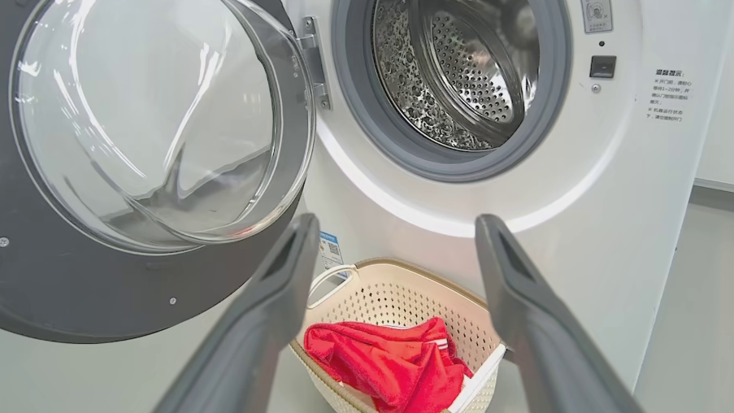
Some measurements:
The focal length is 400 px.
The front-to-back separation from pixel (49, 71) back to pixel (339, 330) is 24.2 centimetres.
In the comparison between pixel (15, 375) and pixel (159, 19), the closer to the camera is pixel (159, 19).
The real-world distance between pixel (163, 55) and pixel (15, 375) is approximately 79.5 centimetres.
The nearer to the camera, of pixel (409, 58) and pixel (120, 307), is pixel (120, 307).
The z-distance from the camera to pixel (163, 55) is 40.8 centimetres.
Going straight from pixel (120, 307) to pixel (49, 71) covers 22.6 centimetres.
